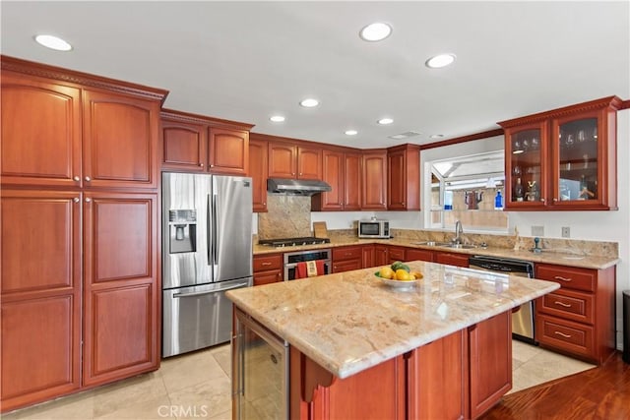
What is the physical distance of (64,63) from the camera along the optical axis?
2064mm

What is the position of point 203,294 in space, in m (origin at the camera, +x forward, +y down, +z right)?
(3.07, 0.83, -1.10)

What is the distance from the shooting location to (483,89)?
8.24 ft

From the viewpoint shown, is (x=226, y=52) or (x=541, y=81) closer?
(x=226, y=52)

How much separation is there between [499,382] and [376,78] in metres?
2.27

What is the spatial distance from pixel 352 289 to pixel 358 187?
3242 mm

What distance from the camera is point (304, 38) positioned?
5.84 ft

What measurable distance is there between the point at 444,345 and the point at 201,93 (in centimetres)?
254

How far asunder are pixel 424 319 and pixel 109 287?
227 cm

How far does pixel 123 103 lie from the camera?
2.42 m

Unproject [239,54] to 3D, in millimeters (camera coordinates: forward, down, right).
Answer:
(1966, -980, -475)

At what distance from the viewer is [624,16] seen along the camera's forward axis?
1.58 metres

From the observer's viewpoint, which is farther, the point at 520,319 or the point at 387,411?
the point at 520,319

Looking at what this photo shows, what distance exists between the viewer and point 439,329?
4.14ft

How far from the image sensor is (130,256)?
246cm

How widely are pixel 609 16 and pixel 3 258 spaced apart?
376cm

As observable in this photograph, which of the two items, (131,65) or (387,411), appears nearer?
(387,411)

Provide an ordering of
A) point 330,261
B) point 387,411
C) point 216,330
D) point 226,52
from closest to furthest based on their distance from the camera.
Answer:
1. point 387,411
2. point 226,52
3. point 216,330
4. point 330,261

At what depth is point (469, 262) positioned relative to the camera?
359 centimetres

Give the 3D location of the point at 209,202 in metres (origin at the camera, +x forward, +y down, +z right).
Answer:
(3.11, -0.08, -1.05)

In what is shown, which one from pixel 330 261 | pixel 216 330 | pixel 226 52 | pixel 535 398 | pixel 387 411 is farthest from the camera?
pixel 330 261

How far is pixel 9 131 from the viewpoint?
79.9 inches

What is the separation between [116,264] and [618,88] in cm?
426
